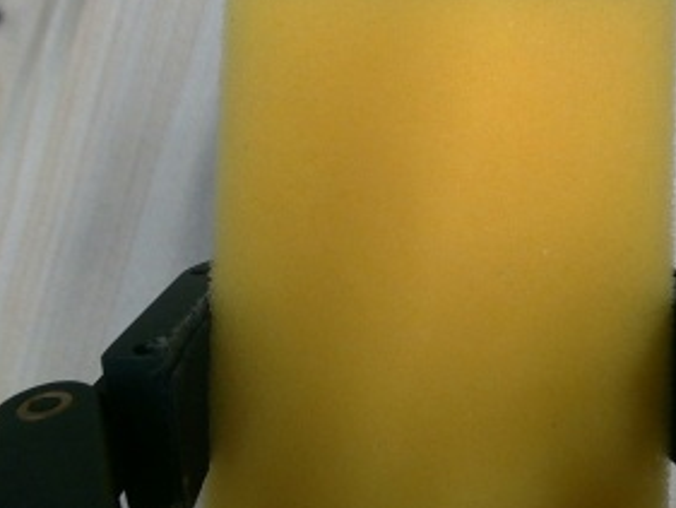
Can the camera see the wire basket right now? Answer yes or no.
no

